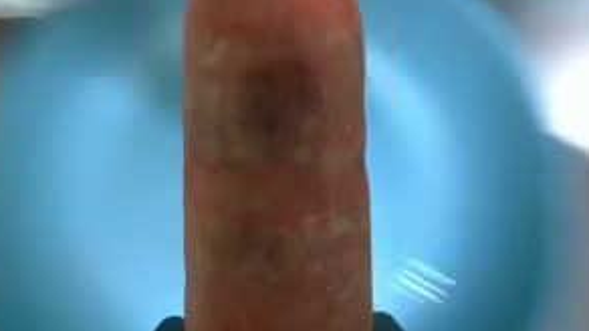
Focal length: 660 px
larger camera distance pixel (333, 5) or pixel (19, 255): Pixel (19, 255)
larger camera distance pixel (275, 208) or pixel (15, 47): Pixel (15, 47)
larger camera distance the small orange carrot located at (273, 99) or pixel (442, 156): Pixel (442, 156)
